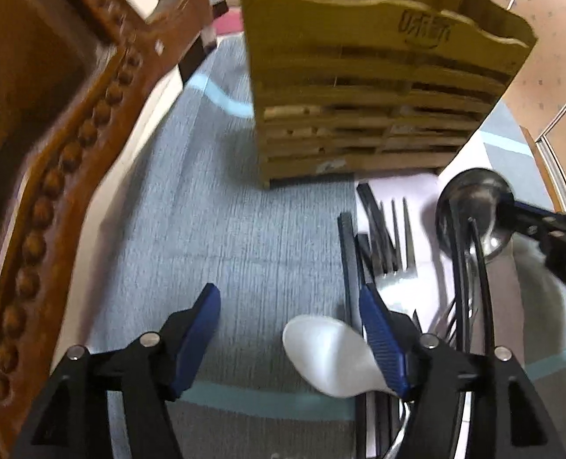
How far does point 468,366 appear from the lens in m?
0.06

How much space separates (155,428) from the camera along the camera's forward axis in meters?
0.05

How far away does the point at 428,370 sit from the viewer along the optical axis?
0.206 feet

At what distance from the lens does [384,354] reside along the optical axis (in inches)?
3.26

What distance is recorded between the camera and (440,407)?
1.89 inches

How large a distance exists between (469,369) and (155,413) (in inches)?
3.49

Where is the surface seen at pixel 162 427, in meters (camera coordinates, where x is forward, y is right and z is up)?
(0.047, -0.029, -0.047)

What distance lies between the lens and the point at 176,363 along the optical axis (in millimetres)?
71

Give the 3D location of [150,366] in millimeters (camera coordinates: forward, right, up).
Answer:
(67, -40, -41)

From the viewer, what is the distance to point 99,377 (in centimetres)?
6.1

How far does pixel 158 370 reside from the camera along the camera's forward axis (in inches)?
2.68

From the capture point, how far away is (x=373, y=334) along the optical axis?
95 mm

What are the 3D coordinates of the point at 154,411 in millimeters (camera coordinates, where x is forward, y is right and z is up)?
(50, -32, -46)
